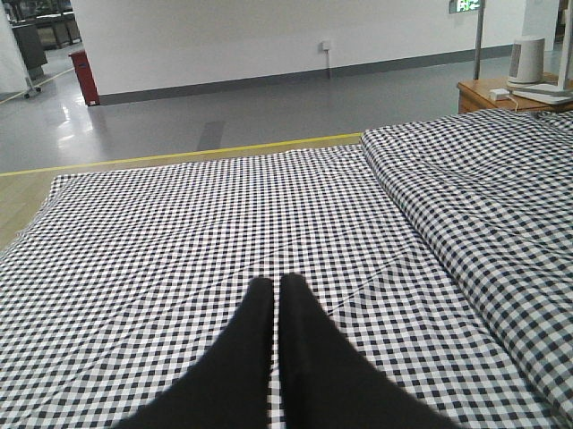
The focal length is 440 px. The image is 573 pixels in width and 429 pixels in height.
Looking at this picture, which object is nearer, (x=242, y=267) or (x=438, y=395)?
(x=438, y=395)

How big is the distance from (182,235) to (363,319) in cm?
48.9

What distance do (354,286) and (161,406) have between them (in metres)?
0.766

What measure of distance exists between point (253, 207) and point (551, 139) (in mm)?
744

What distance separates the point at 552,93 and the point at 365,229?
1.129 meters

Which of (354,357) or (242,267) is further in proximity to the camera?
(242,267)

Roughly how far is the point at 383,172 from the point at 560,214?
43.4cm

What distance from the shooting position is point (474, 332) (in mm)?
674

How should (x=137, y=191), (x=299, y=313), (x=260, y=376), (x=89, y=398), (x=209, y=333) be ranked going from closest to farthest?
(x=260, y=376)
(x=299, y=313)
(x=89, y=398)
(x=209, y=333)
(x=137, y=191)

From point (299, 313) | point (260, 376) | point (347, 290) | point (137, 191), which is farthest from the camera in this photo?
point (137, 191)

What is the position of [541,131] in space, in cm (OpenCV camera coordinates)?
(67.0, -16.3, 113.2)

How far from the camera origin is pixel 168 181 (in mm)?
1346

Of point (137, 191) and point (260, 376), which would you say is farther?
point (137, 191)

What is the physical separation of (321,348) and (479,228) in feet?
2.643

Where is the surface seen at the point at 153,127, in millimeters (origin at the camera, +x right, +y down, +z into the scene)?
(-1025, -573, 3706)

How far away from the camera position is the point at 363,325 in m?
0.714

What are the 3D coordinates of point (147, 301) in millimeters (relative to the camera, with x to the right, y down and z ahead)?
(-239, 196, 824)

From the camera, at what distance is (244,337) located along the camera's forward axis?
85mm

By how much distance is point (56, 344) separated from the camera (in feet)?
2.439

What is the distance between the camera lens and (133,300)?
0.830 metres

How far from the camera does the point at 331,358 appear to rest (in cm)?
7.7

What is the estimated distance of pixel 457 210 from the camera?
2.851 ft

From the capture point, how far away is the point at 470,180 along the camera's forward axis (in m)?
1.001
